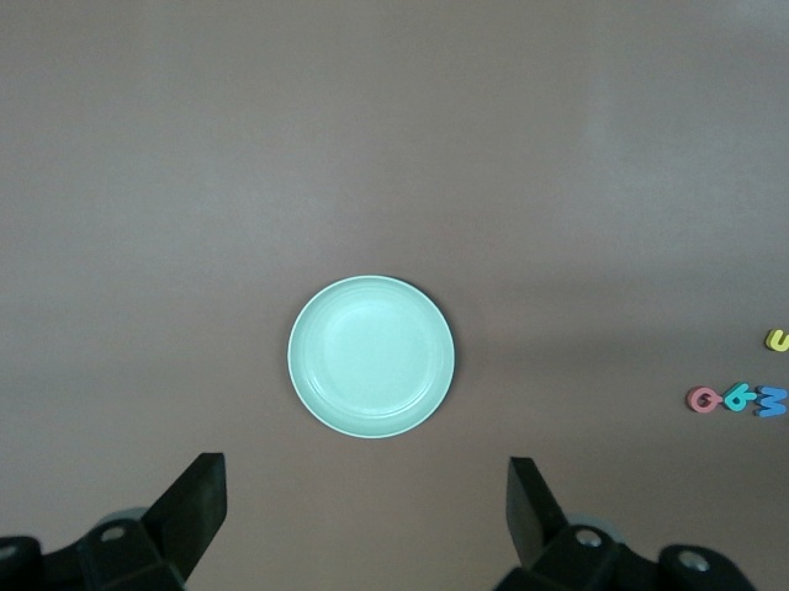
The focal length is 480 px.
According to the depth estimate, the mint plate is 59.1 cm from the camera.
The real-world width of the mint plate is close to 20.1 cm.
